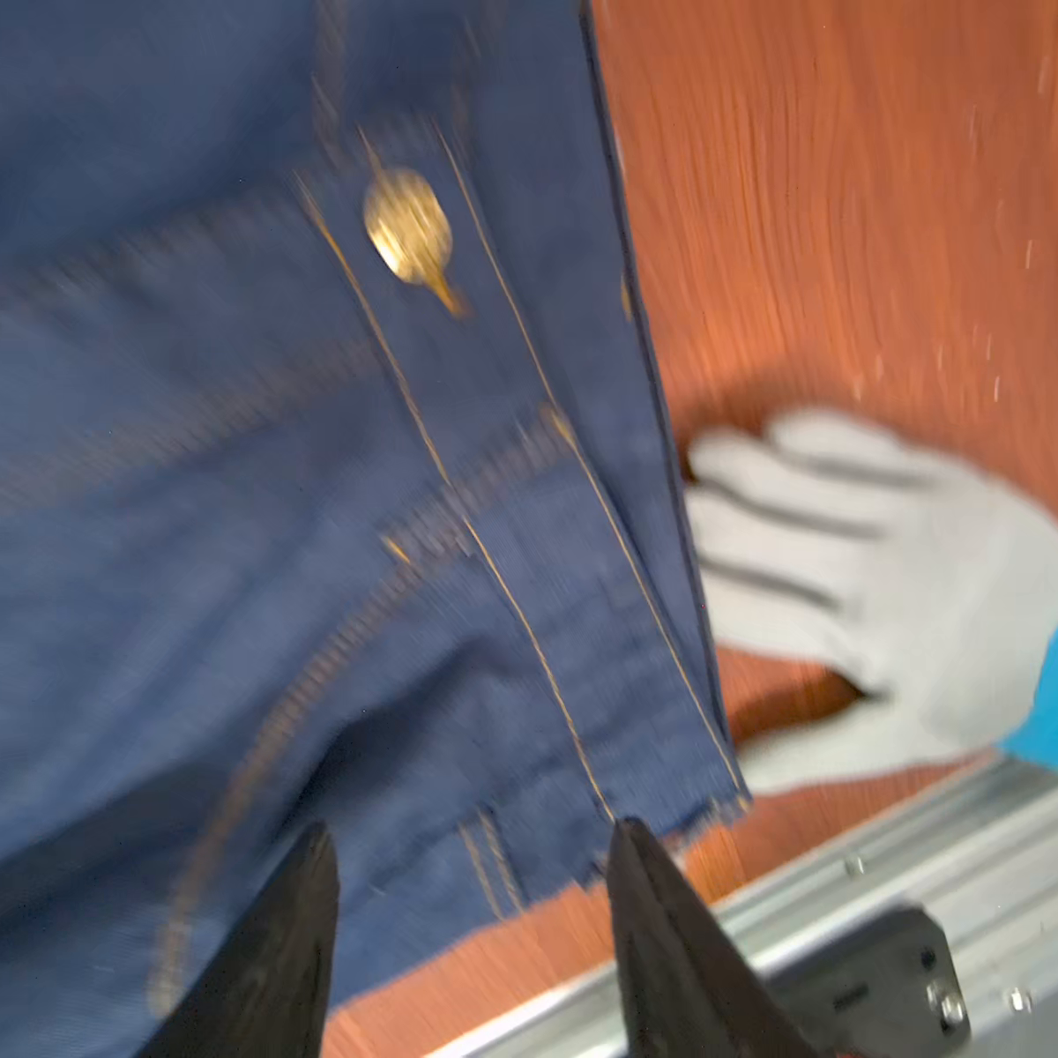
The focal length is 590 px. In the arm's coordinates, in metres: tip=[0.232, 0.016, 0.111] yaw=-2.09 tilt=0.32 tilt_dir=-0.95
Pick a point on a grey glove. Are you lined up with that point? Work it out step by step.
Grey glove: pixel (898, 567)
Spot straight below the gripper: (433, 638)
Gap right in the image ≈ 0.152 m
Gap up in the image ≈ 0.017 m
Image right, in the arm's axes = (cos(yaw), sin(yaw)) = (cos(-2.09), sin(-2.09)) = (-0.496, -0.868)
Image up, in the arm's axes = (-sin(yaw), cos(yaw)) = (0.868, -0.496)
Move = gap right × image right + gap up × image up = 0.152 × (-0.496, -0.868) + 0.017 × (0.868, -0.496) = (-0.061, -0.140) m
New position = tip + move = (0.232, 0.016) + (-0.061, -0.140) = (0.171, -0.124) m
Distance to move = √((-0.061)² + (-0.140)²) = 0.153 m
Lined up (within 0.02 m)? 0.153 ≥ 0.02, so no
